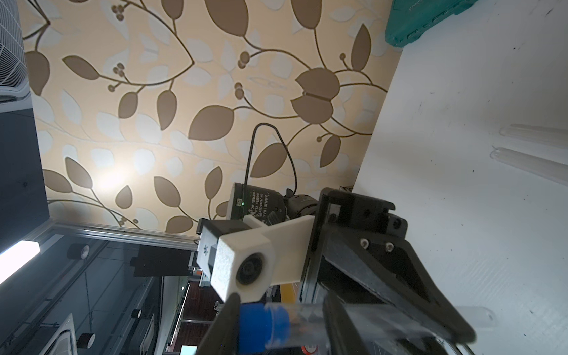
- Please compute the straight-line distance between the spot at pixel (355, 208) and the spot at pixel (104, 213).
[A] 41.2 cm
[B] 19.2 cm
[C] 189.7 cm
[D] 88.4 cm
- [D]
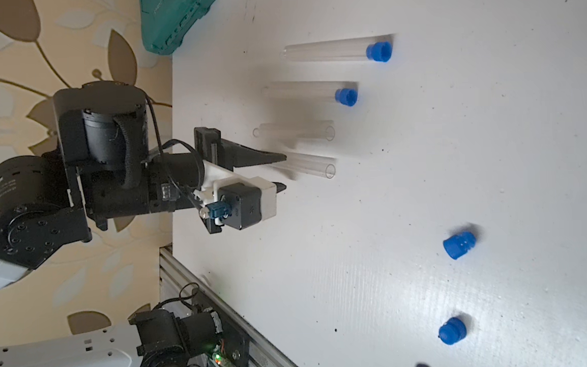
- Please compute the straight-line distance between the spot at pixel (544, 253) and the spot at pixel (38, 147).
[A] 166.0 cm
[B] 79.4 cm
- [B]
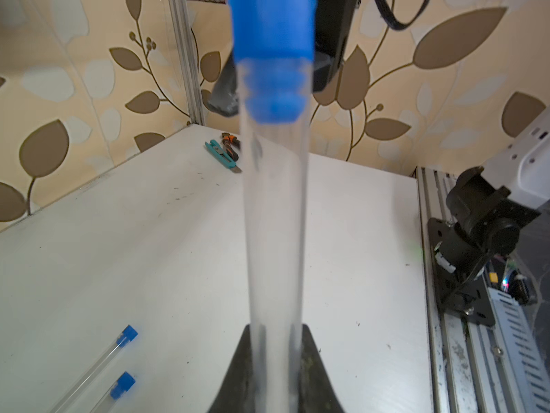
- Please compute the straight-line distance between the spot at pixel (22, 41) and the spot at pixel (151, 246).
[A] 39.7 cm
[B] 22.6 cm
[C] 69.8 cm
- [A]
